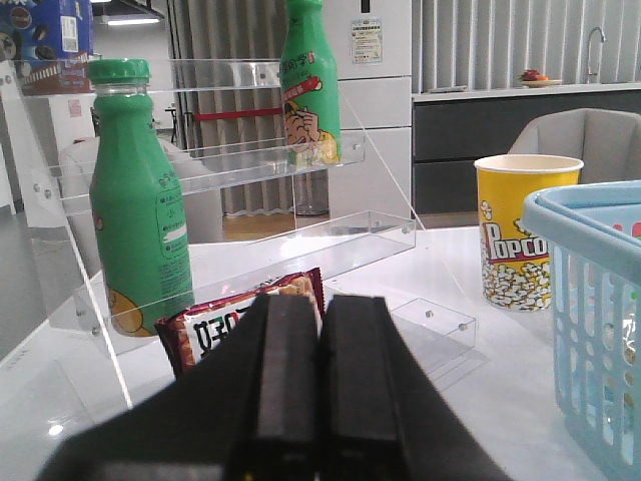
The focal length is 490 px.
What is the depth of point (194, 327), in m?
0.349
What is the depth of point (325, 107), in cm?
54.2
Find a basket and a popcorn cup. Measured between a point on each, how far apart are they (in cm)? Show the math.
Basket: at (590, 301), depth ≈ 34.0 cm
Popcorn cup: at (521, 246), depth ≈ 57.6 cm
Offset across the image ≈ 5.5 cm
Depth offset = 57.6 − 34.0 = 23.6 cm
Total distance = √(offset across the image² + depth offset²) = √(5.5² + 23.6²) = 24.2 cm
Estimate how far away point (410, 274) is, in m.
0.743
